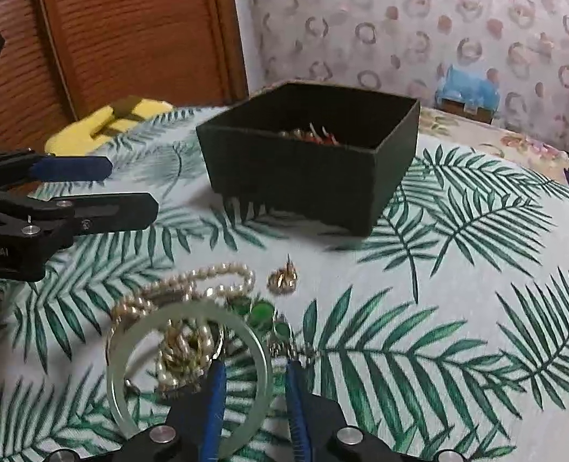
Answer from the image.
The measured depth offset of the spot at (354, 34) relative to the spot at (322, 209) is 159.0 centimetres.
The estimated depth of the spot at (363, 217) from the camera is 19.2 centimetres.
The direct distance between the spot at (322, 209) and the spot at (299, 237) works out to 2.3 centimetres.
